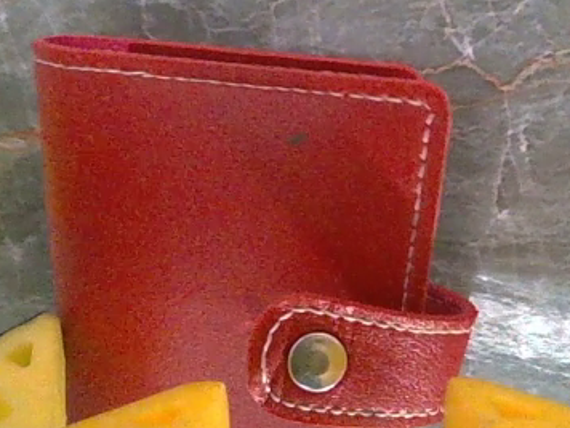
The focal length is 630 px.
[request] Relative to the gripper, is the red wallet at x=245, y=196 on the left?
[reply] Yes.
[request] gripper pushed 4 cm where it points... still short of the red wallet?
[reply] No.
[request] In the eye-in-hand camera, how far vertically is the red wallet from the gripper's approach line?
[reply] 2.2 cm up.
